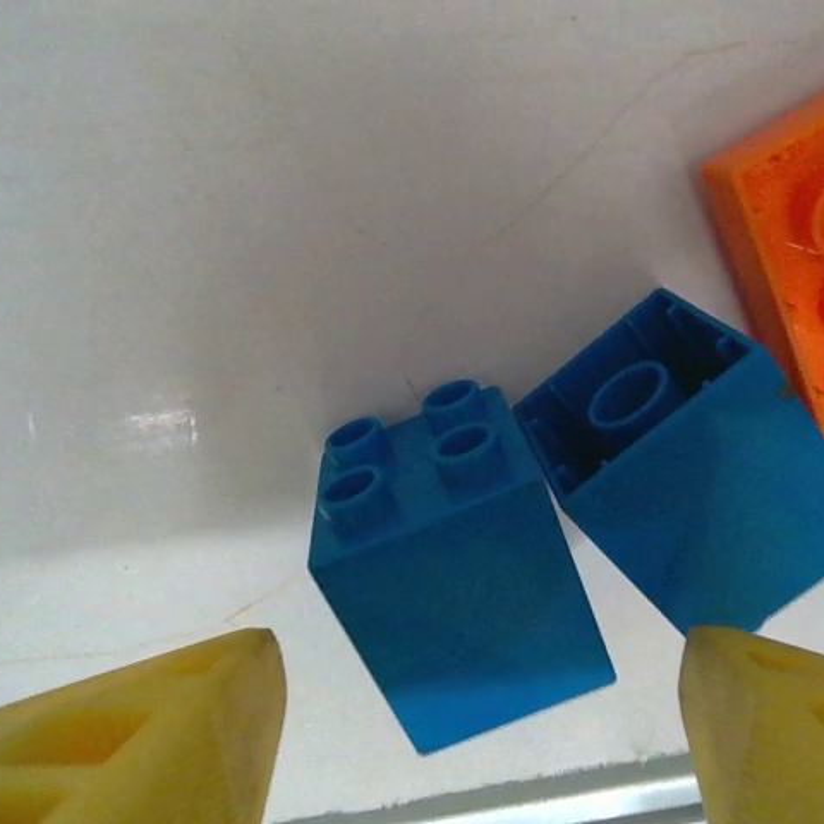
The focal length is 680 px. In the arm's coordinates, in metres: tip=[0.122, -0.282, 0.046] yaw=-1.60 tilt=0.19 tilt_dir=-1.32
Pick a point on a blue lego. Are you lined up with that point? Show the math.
Blue lego: at (443, 567)
Spot straight below the gripper: (480, 661)
Offset right in the picture ≈ -0.004 m
Offset up in the picture ≈ 0.017 m
Picture right, in the arm's axes = (cos(yaw), sin(yaw)) = (cos(-1.60), sin(-1.60)) = (-0.029, -1.000)
Picture up, in the arm's axes = (-sin(yaw), cos(yaw)) = (1.000, -0.029)
Move = offset right × picture right + offset up × picture up = -0.004 × (-0.029, -1.000) + 0.017 × (1.000, -0.029) = (0.017, 0.004) m
New position = tip + move = (0.122, -0.282) + (0.017, 0.004) = (0.139, -0.278) m
Distance to move = √(0.017² + 0.004²) = 0.017 m
Lined up (within 0.02 m)? 0.017 < 0.02, so yes
